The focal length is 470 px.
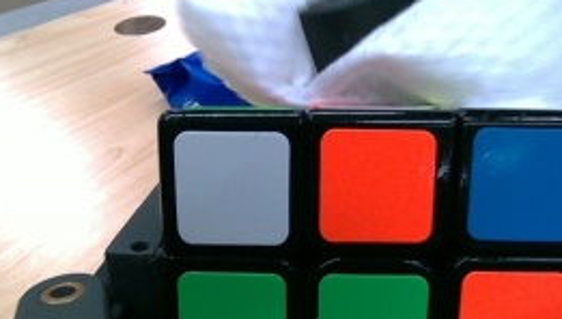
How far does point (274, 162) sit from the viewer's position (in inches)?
2.72

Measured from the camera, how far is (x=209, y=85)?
0.950 ft

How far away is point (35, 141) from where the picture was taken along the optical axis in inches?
12.32

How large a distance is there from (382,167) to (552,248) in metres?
0.028

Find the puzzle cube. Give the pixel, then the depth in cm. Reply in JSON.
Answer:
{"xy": [375, 294], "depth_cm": 6.9}

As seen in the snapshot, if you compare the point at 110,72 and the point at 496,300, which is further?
the point at 110,72

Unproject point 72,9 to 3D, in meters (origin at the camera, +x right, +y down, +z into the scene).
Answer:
(-0.672, -0.480, 1.567)

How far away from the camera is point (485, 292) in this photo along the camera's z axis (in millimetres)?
67

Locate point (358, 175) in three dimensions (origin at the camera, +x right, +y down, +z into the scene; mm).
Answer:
(11, 2, 68)

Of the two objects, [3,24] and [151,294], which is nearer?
[151,294]

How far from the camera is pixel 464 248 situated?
0.068 m

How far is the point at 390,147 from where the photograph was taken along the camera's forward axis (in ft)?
0.220

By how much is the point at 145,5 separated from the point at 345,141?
1.633 ft

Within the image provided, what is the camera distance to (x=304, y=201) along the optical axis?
0.069m

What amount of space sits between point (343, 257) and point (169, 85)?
0.906 feet

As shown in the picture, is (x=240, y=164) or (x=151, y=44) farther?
(x=151, y=44)

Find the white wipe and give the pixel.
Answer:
(507, 57)

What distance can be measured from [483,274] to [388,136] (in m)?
0.025

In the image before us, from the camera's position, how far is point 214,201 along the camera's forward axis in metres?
0.070
